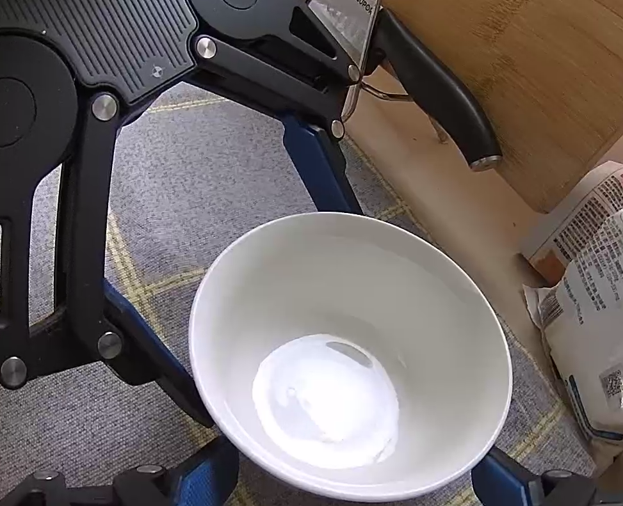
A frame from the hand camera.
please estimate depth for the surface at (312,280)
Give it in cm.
17.0 centimeters
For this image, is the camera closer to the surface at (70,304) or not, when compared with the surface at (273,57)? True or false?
true
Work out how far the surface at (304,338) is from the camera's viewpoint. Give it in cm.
17.6 centimeters
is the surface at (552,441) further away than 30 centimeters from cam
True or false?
false
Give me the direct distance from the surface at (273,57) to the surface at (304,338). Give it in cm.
10.5 centimeters
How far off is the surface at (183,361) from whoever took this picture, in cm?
18.8 centimeters
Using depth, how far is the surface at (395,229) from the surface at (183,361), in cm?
10.0 centimeters
